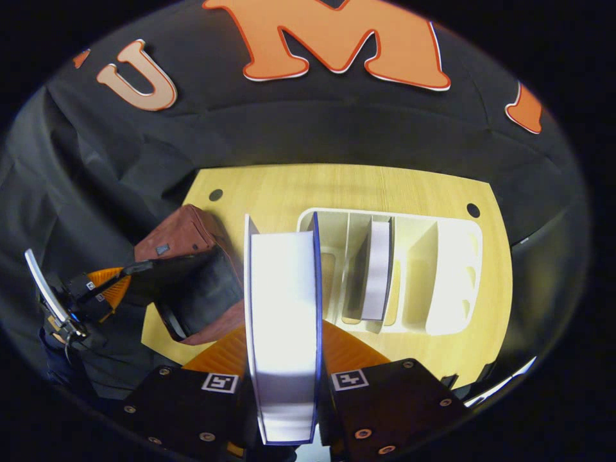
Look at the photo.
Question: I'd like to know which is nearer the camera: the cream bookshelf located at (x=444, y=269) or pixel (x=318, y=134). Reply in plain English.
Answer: Comparing how far the cream bookshelf located at (x=444, y=269) and pixel (x=318, y=134) are from the camera, the nearer is the cream bookshelf located at (x=444, y=269).

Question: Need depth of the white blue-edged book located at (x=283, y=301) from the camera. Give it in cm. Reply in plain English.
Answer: The white blue-edged book located at (x=283, y=301) sits 10.3 cm from the camera.

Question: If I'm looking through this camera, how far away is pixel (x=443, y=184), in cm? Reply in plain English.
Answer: From where the picture was taken, pixel (x=443, y=184) is about 57.3 cm away.

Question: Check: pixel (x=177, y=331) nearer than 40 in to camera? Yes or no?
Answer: Yes.

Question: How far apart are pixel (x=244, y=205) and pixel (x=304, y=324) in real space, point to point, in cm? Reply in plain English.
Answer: The distance from pixel (x=244, y=205) to pixel (x=304, y=324) is 60.0 cm.

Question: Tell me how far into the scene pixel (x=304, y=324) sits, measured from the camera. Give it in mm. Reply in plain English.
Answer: Pixel (x=304, y=324) lies at roughly 98 mm from the camera.

